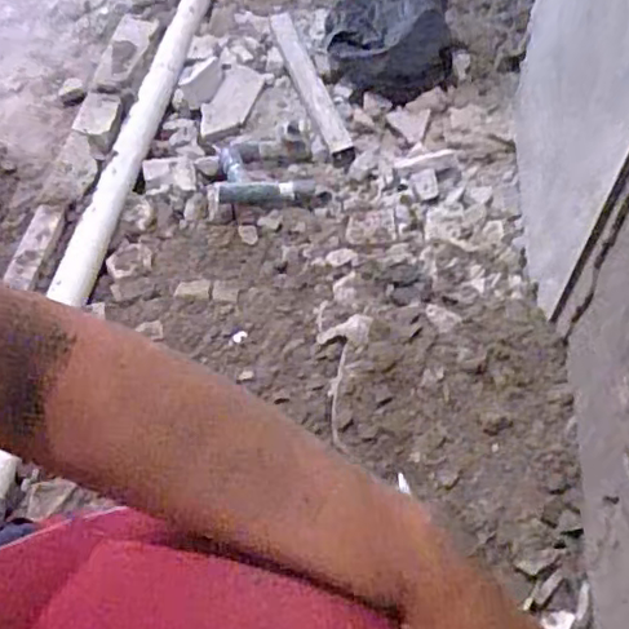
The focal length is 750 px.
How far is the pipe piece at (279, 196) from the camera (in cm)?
101.9
